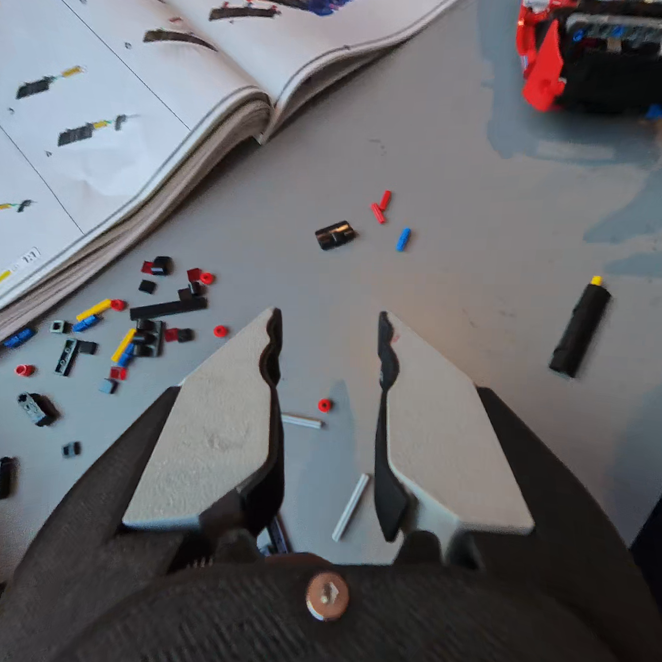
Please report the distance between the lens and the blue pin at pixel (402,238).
0.244 m.
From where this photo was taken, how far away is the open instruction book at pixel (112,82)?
0.230 m.
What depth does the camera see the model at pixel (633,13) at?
0.216 m.
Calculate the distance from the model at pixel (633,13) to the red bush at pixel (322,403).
0.291 m.
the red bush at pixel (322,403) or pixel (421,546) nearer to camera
Pixel (421,546).
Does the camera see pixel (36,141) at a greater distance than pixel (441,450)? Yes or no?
Yes.
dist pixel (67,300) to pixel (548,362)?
0.316 m.
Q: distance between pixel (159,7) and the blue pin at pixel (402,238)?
0.216 m.
